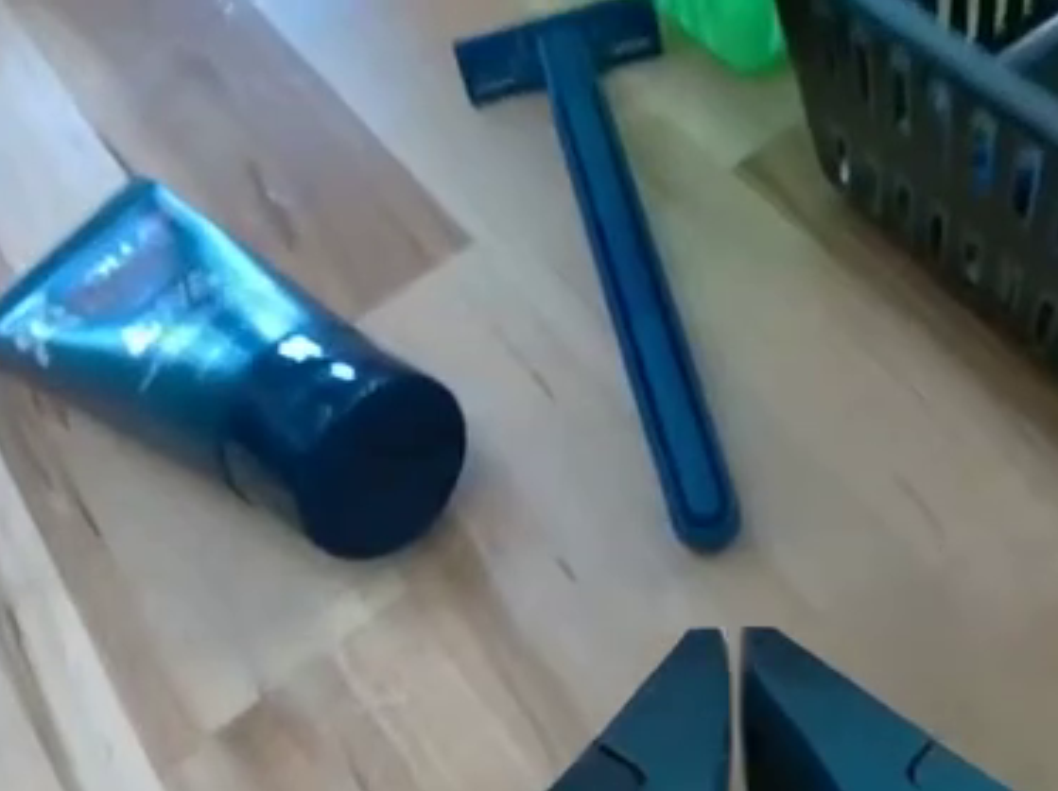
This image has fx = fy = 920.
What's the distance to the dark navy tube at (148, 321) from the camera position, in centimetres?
14.0 cm
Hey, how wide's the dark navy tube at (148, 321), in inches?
1.2 in
